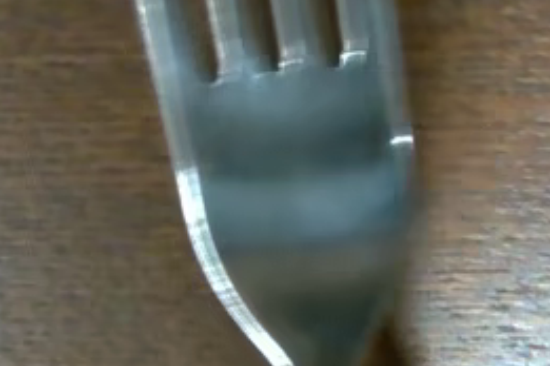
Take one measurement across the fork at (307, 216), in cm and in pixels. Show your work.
Actual size ≈ 2.8 cm
Opposite edges: (193, 242), (413, 193)
Size in the image = √((413 - 193)² + (242 - 193)²) = 225 px
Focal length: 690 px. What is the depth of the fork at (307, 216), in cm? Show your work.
Distance = focal length · actual size / size in the image = 690 · 2.8 / 225 = 8.6 cm
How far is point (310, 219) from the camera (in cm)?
8.3
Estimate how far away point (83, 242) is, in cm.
8.6
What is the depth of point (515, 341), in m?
0.091
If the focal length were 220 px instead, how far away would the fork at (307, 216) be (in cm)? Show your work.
Distance = focal length · actual size / size in the image = 220 · 2.8 / 225 = 2.7 cm
